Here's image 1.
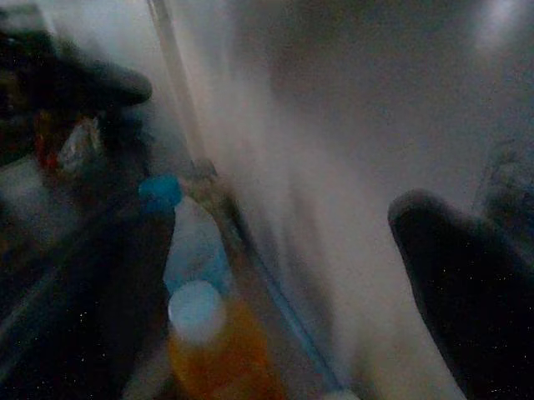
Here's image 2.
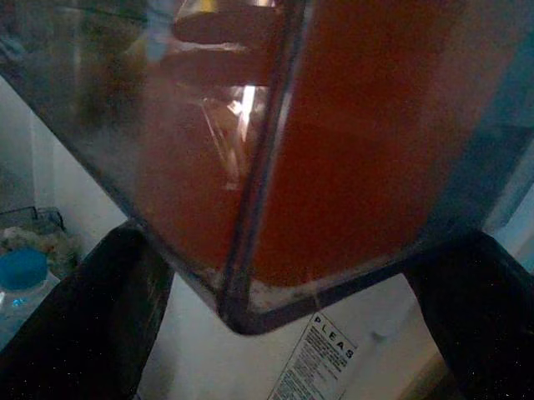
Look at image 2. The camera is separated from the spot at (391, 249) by 6cm.
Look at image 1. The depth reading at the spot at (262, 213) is 41cm.
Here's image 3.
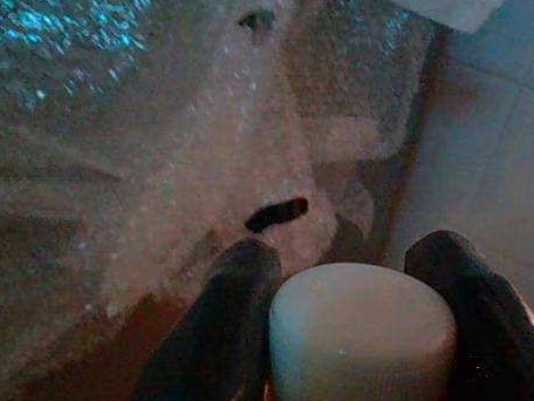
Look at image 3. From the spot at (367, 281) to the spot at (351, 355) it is 2cm.
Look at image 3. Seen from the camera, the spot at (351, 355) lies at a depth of 6cm.
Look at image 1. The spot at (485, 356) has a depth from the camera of 6cm.
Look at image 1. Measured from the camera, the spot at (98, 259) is 6cm away.
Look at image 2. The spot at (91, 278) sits 6cm from the camera.
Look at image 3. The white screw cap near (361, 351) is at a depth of 6cm.
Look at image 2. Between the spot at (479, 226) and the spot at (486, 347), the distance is 4cm.
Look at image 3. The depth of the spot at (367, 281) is 8cm.
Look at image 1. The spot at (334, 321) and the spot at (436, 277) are 28cm apart.
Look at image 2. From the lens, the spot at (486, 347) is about 6cm away.
